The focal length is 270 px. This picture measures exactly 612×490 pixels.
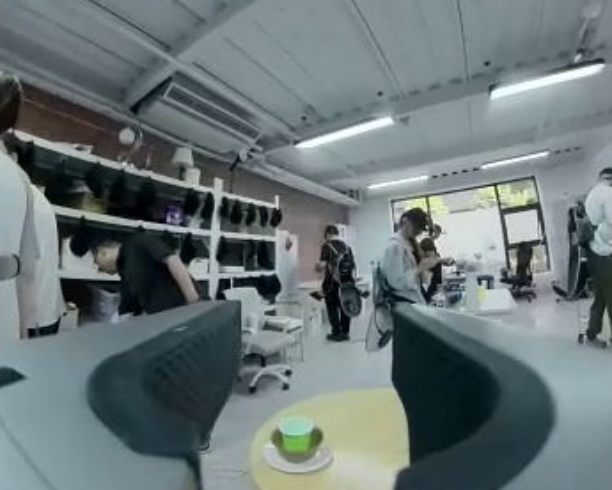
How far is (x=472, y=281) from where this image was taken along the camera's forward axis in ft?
5.046

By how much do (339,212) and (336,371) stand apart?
12.852ft

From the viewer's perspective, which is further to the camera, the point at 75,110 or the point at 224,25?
the point at 75,110

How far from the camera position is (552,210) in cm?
392.8

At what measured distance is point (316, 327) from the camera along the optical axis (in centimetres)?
427.3

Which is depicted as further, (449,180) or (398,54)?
(449,180)

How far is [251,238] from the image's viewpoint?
10.013 feet

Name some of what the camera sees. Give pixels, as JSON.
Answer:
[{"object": "cup", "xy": [297, 437]}]

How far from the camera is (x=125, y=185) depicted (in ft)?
5.917

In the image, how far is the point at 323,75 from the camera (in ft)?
7.202

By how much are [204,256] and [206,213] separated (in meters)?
0.413

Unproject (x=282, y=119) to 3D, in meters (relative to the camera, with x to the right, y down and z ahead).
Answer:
(-0.304, -1.553, 3.082)

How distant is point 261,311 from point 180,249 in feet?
3.461

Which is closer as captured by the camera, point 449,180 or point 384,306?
point 384,306

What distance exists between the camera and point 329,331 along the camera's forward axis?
424.5 cm

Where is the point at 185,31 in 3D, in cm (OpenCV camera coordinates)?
(-99.5, -161.7, 155.7)

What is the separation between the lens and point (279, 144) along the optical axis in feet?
11.366

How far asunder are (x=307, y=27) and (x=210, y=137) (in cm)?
175.8
